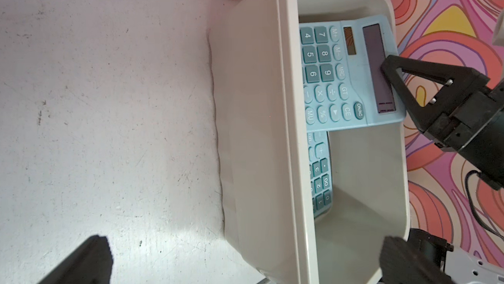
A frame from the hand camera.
how far till the fingertips are even with the calculator seen at 332,79
Report lengths in inches. Just the number.
Answer: 9
The calculator seen at 332,79 is on the left or the right of the end effector?
Answer: right
